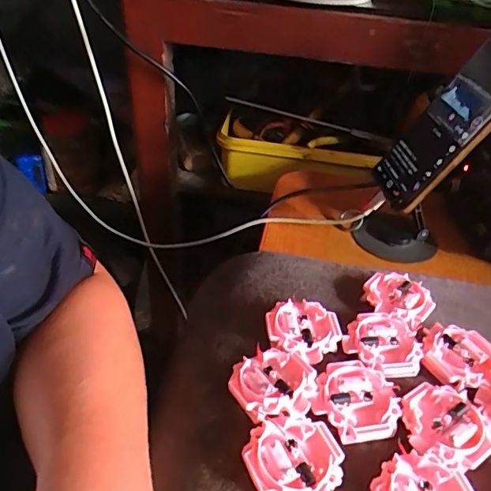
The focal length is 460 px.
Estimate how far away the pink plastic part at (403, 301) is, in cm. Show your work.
Endpoints: (365, 282), (430, 314)
Actual size ~ 5.9 cm
Size in the image = sqrt((430 - 365)**2 + (314 - 282)**2) = 72 px
Depth = focal length * actual size / size in the image = 460 * 5.9 / 72 = 37.7 cm
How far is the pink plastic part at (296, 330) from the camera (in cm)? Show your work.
Endpoints: (266, 331), (341, 331)
Actual size ~ 5.5 cm
Size in the image = 341 - 266 = 75 px
Depth = focal length * actual size / size in the image = 460 * 5.5 / 75 = 33.7 cm
